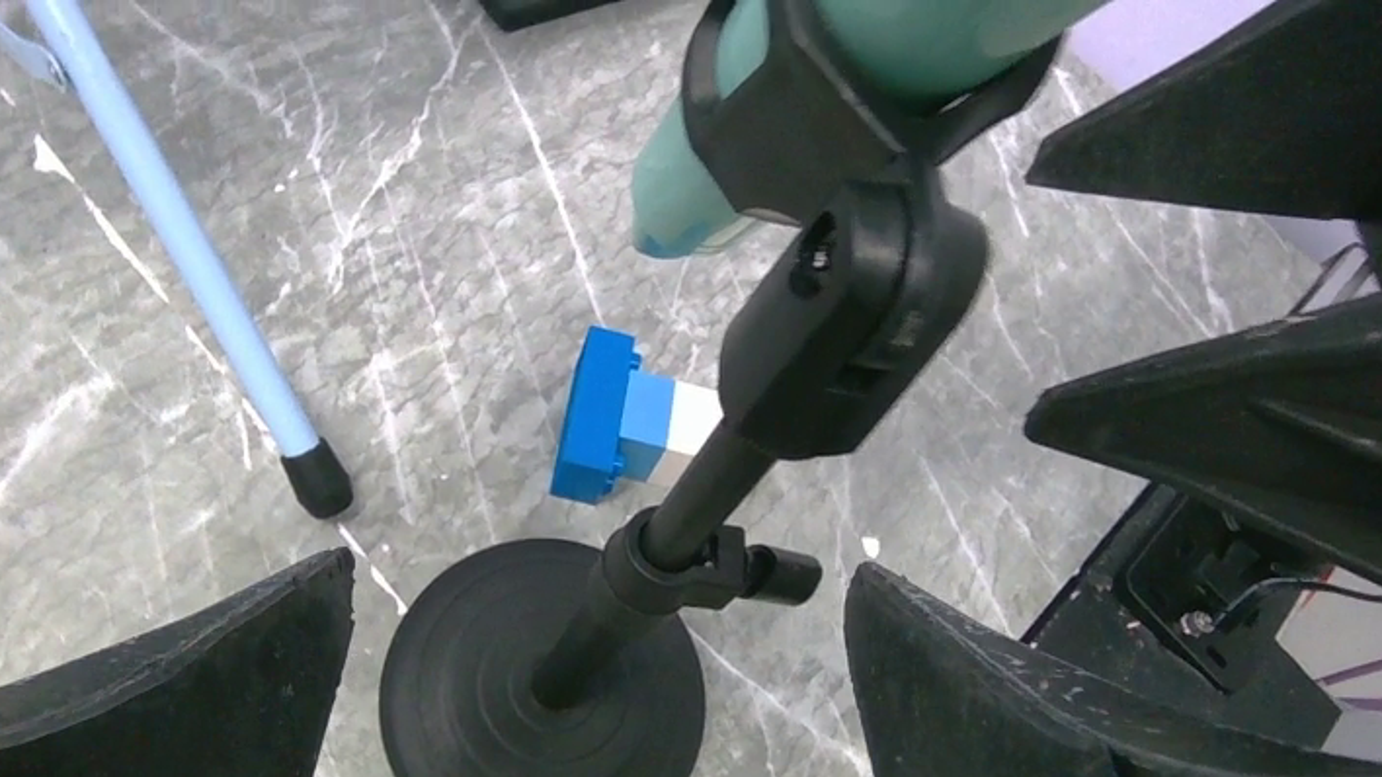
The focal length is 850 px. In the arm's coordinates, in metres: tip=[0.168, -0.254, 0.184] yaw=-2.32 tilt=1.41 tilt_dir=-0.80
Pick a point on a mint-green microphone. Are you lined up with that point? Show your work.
Mint-green microphone: at (930, 47)
Going straight down, the gripper lands at: (487, 749)
Gap right in the image ≈ 0.016 m
Gap up in the image ≈ 0.030 m
Image right, in the arm's axes = (cos(yaw), sin(yaw)) = (cos(-2.32), sin(-2.32)) = (-0.681, -0.732)
Image up, in the arm's axes = (-sin(yaw), cos(yaw)) = (0.732, -0.681)
Move = gap right * image right + gap up * image up = 0.016 * (-0.681, -0.732) + 0.030 * (0.732, -0.681) = (0.011, -0.032) m
Goal = tip + move = (0.168, -0.254) + (0.011, -0.032) = (0.179, -0.286) m
Length of the move = sqrt(0.011^2 + (-0.032)^2) = 0.034 m
Lined up (within 0.02 m)? 0.034 >= 0.02, so no
